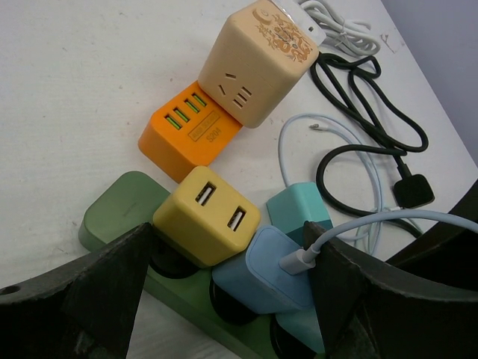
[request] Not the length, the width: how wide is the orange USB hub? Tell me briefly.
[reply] Measured across, the orange USB hub comes to 6.1 cm.
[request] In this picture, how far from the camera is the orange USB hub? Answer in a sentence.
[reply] The orange USB hub lies at roughly 19.2 cm from the camera.
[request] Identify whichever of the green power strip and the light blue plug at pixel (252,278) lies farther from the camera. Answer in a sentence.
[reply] From the camera's viewpoint, the farther of the green power strip and the light blue plug at pixel (252,278) is the green power strip.
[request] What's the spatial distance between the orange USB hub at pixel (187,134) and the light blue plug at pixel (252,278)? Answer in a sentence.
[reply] From the orange USB hub at pixel (187,134) to the light blue plug at pixel (252,278) it is 10.4 cm.
